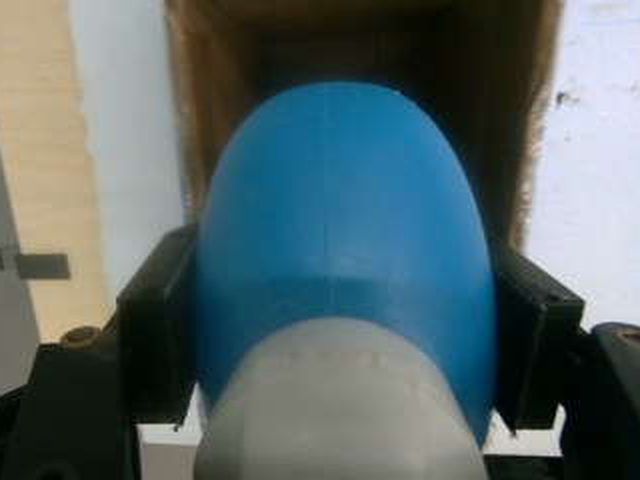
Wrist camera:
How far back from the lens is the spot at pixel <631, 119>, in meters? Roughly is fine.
Close to 0.27 m.
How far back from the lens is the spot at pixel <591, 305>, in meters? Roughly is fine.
Close to 0.31 m.
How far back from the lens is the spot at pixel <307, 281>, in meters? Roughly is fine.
Close to 0.07 m.
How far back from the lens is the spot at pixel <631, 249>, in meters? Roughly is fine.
Close to 0.30 m.
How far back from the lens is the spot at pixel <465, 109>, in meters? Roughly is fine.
Close to 0.17 m.
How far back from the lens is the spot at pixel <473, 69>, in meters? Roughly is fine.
Close to 0.16 m.
